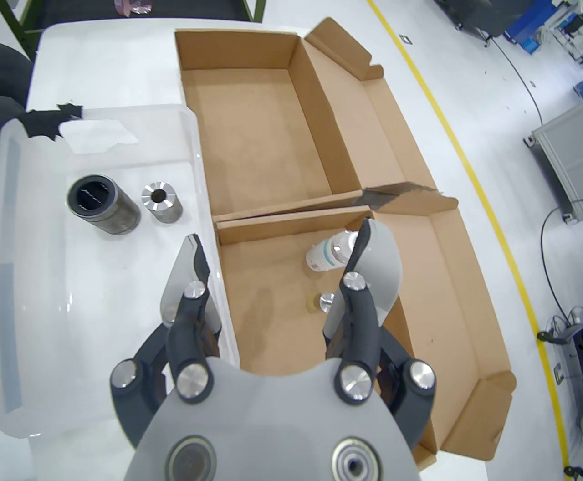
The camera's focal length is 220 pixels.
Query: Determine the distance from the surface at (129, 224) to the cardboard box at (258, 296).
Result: 7.5 in
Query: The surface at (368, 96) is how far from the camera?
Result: 19.6 in
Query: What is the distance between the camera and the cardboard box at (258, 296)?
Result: 11.8 in
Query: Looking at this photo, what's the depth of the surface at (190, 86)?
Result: 14.4 in
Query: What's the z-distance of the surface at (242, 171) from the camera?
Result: 13.6 in
